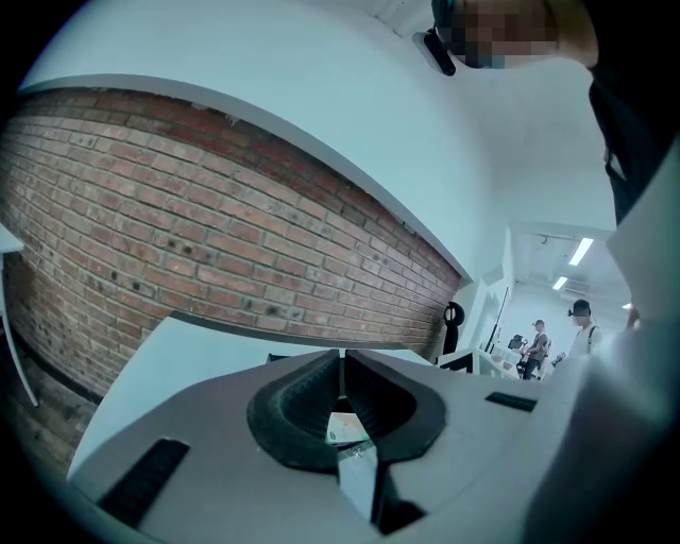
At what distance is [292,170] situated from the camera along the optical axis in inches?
19.82

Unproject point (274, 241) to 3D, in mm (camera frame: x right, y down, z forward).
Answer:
(-230, -102, 526)

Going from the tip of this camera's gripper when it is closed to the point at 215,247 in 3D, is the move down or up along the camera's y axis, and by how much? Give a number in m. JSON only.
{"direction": "up", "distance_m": 0.131}

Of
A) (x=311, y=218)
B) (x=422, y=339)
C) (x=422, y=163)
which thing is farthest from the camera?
(x=422, y=339)

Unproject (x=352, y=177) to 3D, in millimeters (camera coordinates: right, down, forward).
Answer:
(41, -351, 552)

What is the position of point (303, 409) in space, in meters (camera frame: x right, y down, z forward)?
(-0.020, 0.074, 0.068)

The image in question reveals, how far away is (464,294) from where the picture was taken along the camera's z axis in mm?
1250

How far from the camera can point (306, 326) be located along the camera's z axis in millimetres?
641

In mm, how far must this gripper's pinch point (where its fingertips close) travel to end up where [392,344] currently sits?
971

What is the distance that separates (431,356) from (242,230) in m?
1.71

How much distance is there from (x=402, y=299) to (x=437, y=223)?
1.545ft

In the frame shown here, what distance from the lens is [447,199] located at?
0.78 meters

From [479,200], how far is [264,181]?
162.0 cm

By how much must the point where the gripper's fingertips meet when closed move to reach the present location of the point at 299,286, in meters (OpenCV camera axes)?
(-0.168, 0.004, 0.488)

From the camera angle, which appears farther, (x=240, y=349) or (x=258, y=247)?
(x=258, y=247)

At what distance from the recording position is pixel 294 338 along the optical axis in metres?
0.60

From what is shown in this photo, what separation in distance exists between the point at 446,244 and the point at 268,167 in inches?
38.02

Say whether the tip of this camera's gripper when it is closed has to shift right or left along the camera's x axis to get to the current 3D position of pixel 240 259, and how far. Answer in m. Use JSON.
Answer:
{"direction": "left", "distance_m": 0.341}

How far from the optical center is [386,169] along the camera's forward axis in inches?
21.10

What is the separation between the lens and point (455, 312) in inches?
40.56

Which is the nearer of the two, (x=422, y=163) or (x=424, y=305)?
(x=422, y=163)

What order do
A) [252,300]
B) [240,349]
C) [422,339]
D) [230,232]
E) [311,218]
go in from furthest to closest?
[422,339]
[311,218]
[252,300]
[230,232]
[240,349]

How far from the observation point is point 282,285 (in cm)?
56.5

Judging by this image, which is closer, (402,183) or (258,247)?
(258,247)

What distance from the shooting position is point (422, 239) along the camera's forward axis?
35.69 inches

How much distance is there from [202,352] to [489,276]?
1.94 meters

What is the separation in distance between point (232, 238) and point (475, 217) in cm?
159.3
